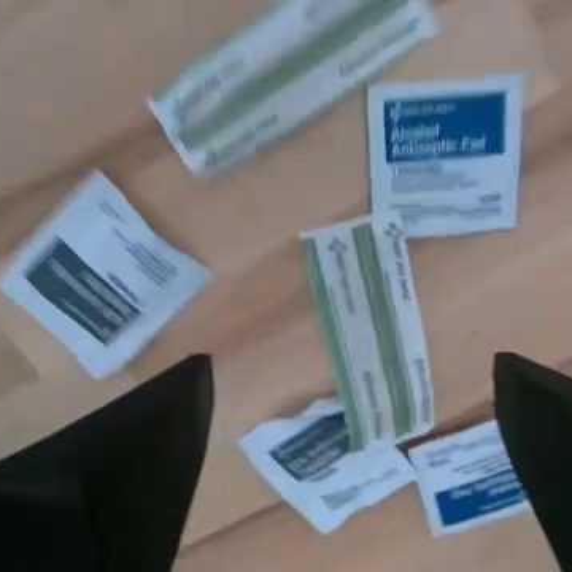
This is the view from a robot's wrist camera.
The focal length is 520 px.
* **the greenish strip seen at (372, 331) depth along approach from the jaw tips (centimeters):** 7
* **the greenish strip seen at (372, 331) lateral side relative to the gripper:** right
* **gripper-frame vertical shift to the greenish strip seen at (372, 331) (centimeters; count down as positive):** 2
